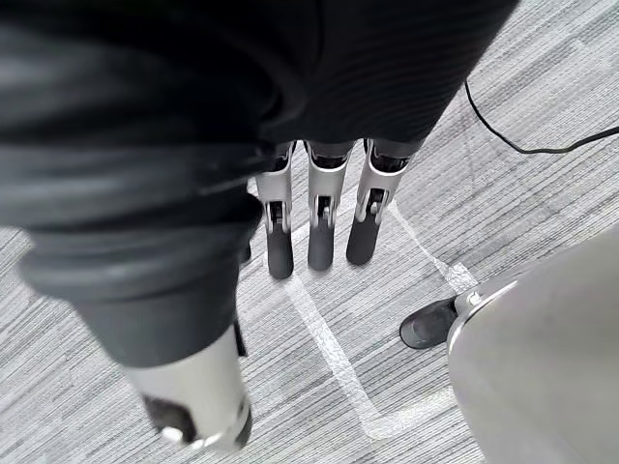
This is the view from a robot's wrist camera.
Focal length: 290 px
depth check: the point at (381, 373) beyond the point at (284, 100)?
yes

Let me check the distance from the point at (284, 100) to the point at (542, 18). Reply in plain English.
~0.756 m

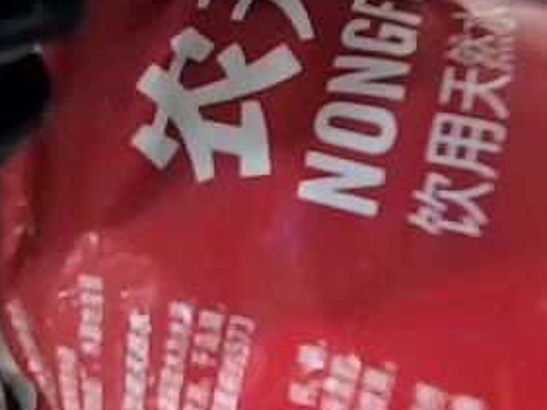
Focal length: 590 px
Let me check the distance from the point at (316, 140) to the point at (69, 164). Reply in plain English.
~0.031 m

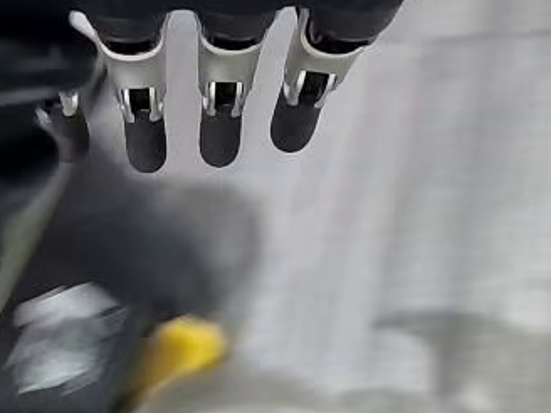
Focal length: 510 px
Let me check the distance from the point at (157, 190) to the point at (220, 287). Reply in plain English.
~0.165 m

